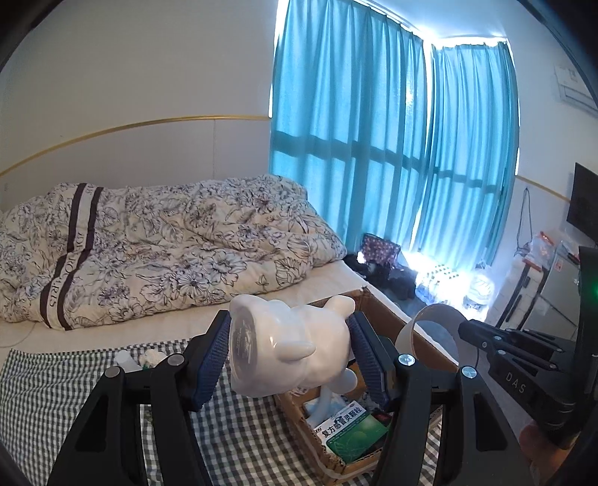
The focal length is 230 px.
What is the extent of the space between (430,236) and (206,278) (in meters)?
2.227

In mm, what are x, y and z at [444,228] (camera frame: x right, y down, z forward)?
(1512, -276, 1884)

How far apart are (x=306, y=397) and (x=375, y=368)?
0.360 metres

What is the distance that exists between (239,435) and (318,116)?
1.648 m

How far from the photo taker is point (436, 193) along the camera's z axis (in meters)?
1.887

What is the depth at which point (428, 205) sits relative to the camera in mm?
2001

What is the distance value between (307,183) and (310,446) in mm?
1524

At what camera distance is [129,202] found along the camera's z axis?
822 mm

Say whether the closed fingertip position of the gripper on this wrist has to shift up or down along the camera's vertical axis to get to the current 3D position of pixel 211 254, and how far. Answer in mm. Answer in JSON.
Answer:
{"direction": "up", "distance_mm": 43}

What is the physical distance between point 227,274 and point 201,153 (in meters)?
0.857

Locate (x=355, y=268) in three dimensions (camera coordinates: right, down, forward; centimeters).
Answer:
(55.3, 10.2, 187.9)

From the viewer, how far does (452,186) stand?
169.9 centimetres

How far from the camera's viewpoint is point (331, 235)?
800 millimetres

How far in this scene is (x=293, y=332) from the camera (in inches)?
3.60

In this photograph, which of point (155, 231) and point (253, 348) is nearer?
point (253, 348)

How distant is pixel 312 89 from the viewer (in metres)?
1.229

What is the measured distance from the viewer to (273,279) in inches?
25.26

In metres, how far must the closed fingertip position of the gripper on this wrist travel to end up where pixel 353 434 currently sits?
0.250

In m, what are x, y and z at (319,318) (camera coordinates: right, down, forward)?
(0.014, 0.029, 0.103)

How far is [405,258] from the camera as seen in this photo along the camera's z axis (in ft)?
6.777

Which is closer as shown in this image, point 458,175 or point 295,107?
point 295,107

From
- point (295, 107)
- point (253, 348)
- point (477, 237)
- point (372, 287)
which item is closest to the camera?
point (253, 348)

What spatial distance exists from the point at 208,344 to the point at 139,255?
2.547 ft

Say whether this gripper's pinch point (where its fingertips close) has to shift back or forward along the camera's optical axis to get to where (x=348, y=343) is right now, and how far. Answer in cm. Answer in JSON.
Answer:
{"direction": "back", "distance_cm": 3.0}

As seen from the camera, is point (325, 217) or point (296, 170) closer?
point (296, 170)

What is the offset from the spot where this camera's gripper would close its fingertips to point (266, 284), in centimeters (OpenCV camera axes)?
(-6.5, 4.3, 50.7)

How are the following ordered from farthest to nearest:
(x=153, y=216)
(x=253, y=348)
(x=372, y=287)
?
1. (x=153, y=216)
2. (x=372, y=287)
3. (x=253, y=348)
